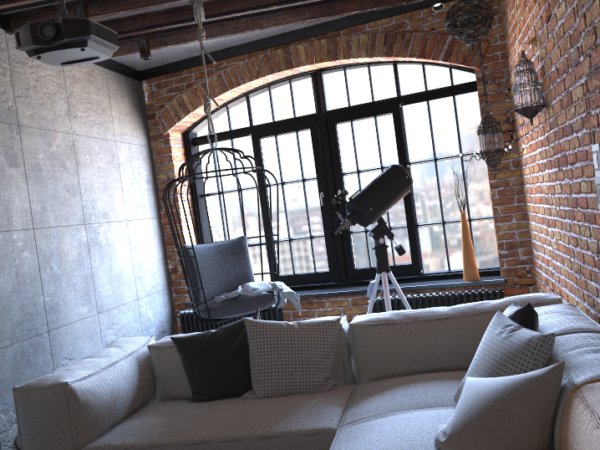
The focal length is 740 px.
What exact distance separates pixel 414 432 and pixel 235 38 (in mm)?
4428

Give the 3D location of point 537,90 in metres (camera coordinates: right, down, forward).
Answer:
(1.28, -0.72, 3.97)

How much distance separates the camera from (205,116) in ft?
22.9

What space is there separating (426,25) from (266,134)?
1783mm

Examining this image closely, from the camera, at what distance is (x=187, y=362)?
11.7 ft

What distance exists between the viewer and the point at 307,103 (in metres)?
44.6

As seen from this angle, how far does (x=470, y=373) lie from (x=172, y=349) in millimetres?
1670

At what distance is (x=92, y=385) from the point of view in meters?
3.26

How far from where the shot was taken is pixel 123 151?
6363 millimetres

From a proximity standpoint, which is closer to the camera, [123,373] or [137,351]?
[123,373]

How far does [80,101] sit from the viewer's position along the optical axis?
18.7 ft

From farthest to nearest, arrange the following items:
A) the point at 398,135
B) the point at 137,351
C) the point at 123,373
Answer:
the point at 398,135 > the point at 137,351 > the point at 123,373

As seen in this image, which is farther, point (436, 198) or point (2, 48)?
point (436, 198)

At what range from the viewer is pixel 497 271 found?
19.1ft

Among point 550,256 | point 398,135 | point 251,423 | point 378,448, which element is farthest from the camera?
point 398,135

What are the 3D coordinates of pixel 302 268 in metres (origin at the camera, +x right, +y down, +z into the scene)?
(0.13, 2.61, 44.89)

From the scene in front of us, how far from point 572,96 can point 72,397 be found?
2519mm

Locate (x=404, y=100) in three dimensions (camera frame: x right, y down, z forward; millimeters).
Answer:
(866, -1025, 6121)

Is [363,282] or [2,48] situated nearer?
[2,48]

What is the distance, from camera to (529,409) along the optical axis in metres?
2.17

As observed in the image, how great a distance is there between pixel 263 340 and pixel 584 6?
1961mm

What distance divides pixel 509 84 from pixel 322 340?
9.52 feet

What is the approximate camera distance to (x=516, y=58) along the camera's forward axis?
4.91m
